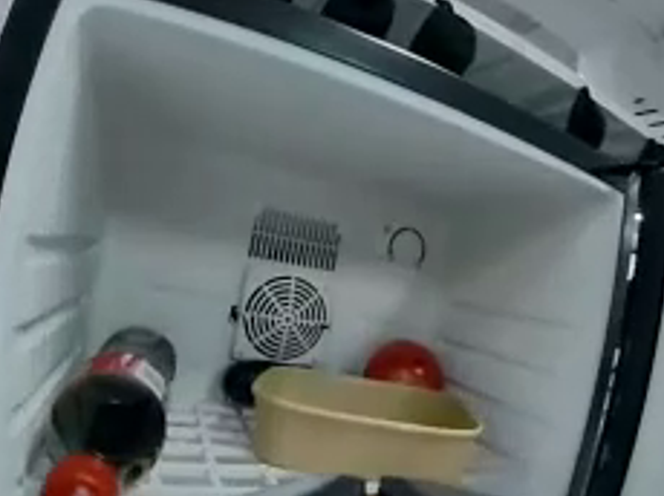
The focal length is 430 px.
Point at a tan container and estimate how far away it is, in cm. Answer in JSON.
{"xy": [365, 422], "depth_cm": 26.9}
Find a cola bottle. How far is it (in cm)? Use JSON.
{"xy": [108, 410], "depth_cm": 18.3}
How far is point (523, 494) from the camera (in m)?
0.33
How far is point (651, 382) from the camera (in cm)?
25.0
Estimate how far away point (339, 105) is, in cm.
24.4
